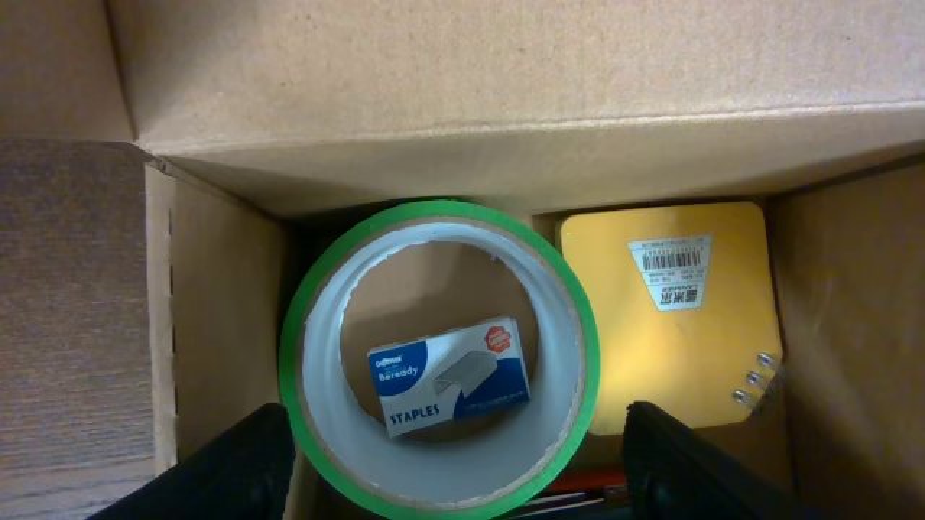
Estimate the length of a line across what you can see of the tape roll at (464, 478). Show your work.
Real size ≈ 8.9 cm
Opposite edges: (281, 359), (599, 359)
Size in pixels = 599 − 281 = 318 px
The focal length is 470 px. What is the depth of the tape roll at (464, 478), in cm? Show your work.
Depth = focal length × real size / size in pixels = 470 × 8.9 / 318 = 13.2 cm
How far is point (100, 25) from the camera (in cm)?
7.5
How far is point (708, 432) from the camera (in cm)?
18.4
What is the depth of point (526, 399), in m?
0.16
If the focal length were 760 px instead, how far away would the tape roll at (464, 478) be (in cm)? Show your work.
Depth = focal length × real size / size in pixels = 760 × 8.9 / 318 = 21.3 cm
